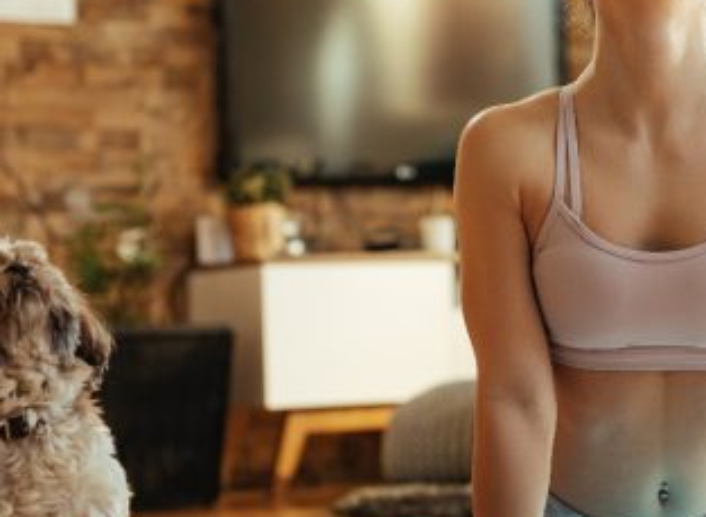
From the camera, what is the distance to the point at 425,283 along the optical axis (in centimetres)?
522

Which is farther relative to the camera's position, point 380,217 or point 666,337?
point 380,217

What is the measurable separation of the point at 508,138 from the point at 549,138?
0.05 meters

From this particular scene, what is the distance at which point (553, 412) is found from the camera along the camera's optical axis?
2.05 m

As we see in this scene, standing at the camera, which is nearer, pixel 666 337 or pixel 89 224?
pixel 666 337

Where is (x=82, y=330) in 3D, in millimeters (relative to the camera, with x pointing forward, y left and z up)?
(2089, 313, -84)

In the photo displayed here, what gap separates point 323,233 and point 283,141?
1.08 feet

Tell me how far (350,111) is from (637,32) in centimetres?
363

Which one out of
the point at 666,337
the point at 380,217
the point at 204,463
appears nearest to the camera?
the point at 666,337

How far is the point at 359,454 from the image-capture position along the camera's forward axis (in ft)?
18.8

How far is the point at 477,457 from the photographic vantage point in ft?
6.68

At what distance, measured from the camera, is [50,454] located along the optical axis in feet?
6.68

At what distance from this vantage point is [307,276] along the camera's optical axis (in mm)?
5074

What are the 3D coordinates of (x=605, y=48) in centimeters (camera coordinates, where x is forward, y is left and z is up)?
(213, -30, 25)

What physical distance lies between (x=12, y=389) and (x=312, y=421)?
3.15m

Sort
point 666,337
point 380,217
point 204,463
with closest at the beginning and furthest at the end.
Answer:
point 666,337, point 204,463, point 380,217

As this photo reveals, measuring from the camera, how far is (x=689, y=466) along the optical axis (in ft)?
7.33

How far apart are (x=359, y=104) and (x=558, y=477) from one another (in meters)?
3.53

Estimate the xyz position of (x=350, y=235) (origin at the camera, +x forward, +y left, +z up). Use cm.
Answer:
(574, 1, 7)

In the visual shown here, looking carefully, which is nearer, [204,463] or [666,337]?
[666,337]

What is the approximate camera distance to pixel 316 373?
508cm

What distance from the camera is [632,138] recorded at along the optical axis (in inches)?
83.5

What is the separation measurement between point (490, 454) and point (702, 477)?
0.37m
